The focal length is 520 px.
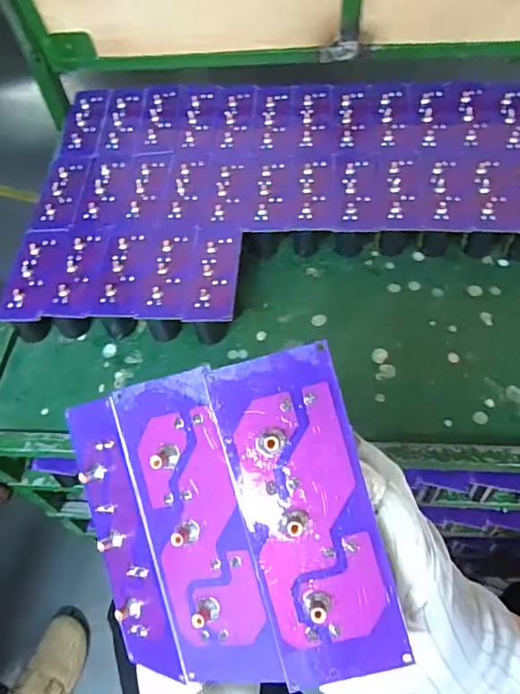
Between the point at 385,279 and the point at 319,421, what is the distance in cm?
46.0

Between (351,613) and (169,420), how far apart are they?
112mm

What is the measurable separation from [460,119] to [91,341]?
568 mm

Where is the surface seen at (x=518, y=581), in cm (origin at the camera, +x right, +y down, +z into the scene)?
(43.2, 39.2, 86.7)

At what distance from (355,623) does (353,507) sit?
4.8 centimetres

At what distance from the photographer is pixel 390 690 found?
232 millimetres

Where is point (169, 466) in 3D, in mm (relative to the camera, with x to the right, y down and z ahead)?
(-40, 54, 233)

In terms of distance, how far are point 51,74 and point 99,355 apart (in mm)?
449

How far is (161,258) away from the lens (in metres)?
0.607

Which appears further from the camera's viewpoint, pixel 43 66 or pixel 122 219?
pixel 43 66

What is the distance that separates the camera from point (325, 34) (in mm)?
680

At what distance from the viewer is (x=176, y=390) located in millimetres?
232

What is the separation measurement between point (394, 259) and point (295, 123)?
0.246m

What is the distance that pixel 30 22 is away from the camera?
0.688m

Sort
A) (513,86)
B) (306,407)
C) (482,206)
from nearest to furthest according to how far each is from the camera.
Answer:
(306,407) → (482,206) → (513,86)

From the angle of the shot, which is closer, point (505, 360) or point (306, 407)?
point (306, 407)

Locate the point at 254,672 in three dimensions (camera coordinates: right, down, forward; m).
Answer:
(-0.003, 0.141, 0.225)

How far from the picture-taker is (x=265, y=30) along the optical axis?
2.256ft

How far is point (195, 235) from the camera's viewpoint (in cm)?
62.6

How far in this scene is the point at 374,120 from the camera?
71.5cm

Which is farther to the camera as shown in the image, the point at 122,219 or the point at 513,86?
the point at 513,86

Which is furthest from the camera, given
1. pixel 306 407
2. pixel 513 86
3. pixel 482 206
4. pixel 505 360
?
pixel 513 86

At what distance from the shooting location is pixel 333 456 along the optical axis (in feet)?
0.708
